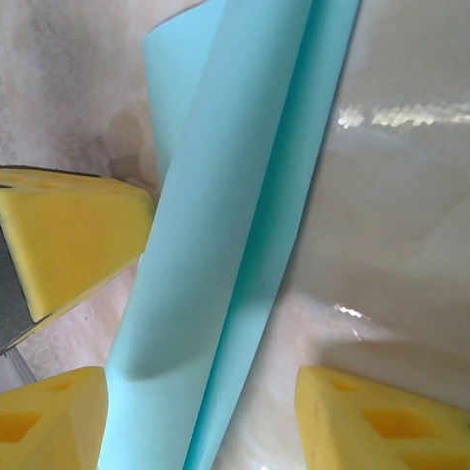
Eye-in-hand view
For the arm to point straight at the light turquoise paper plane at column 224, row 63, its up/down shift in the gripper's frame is 7.1 centimeters up.
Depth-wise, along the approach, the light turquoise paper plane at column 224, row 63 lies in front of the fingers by 1.4 centimeters.
